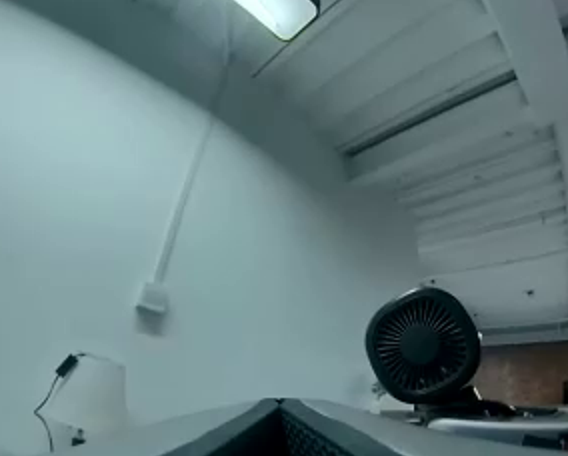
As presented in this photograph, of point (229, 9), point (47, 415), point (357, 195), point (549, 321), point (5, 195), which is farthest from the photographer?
point (549, 321)

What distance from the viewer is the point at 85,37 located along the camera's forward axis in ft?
3.261

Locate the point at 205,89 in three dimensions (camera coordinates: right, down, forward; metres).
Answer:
(-0.370, -0.665, 1.351)

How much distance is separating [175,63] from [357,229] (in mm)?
1395

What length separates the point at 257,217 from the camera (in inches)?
53.42

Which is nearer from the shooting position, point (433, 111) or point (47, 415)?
point (47, 415)

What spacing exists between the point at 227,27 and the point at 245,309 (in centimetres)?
133.2

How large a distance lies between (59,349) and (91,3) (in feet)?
4.606

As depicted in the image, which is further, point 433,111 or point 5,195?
point 433,111

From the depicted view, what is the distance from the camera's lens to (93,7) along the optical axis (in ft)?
3.415

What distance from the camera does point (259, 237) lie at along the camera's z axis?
133.5cm

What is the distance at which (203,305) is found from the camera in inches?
41.80

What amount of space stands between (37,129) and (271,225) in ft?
3.307

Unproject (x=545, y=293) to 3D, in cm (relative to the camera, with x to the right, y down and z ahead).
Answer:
(375.0, 86.4, 349.0)

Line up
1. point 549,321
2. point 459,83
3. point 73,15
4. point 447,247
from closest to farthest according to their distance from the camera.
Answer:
point 73,15 → point 459,83 → point 447,247 → point 549,321

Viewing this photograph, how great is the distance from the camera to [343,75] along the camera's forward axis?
58.88 inches

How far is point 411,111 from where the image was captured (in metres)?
1.617

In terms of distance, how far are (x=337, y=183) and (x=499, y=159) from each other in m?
1.141

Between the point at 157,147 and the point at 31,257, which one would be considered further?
the point at 157,147

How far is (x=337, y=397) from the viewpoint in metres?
1.399

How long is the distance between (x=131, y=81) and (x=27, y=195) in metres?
0.623

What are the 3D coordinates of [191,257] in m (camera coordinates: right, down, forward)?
(-0.344, 0.105, 1.081)

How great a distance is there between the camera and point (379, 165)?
1820mm
